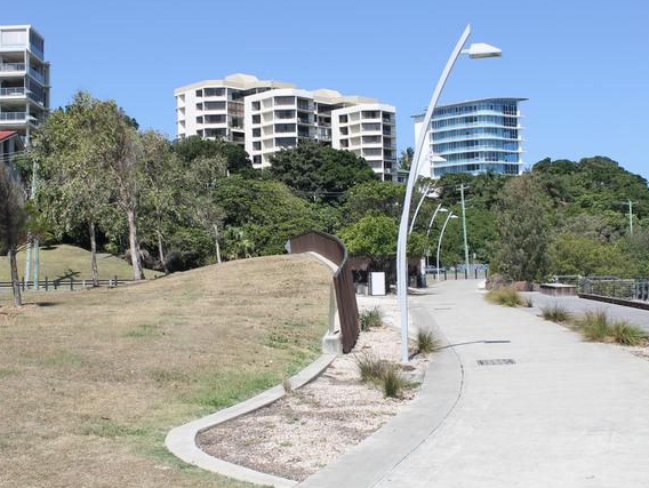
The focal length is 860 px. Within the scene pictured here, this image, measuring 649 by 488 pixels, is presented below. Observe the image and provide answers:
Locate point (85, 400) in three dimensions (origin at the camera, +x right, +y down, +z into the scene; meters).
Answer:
(-2.79, 1.83, 10.05)

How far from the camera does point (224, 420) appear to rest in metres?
9.61

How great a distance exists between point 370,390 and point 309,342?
18.8ft

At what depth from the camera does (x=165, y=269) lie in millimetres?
66228

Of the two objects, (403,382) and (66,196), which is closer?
(403,382)

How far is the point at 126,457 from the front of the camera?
25.1 ft

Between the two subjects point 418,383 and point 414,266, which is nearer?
point 418,383

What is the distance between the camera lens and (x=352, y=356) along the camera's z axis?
16552 mm

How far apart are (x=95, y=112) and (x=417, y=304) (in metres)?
21.7

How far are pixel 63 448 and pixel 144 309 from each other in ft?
50.6

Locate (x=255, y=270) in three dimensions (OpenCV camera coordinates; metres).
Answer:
(-3.04, 1.16, 37.77)

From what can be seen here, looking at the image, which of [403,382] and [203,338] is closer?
[403,382]

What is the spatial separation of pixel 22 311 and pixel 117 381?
11.2 metres

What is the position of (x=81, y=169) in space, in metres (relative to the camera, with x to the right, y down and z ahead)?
(-13.63, -4.17, 48.31)

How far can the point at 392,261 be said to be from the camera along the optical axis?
54.6m

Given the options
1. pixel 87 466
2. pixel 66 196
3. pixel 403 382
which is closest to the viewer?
pixel 87 466

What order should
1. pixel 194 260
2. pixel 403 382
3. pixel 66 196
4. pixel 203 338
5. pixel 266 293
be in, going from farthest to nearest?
pixel 194 260, pixel 66 196, pixel 266 293, pixel 203 338, pixel 403 382

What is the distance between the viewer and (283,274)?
35615mm

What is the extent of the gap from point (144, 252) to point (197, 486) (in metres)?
66.3

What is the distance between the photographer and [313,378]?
13293 mm

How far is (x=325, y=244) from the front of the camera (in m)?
40.1

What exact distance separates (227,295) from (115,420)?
2086 cm

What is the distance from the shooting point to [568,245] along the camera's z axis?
64.2m
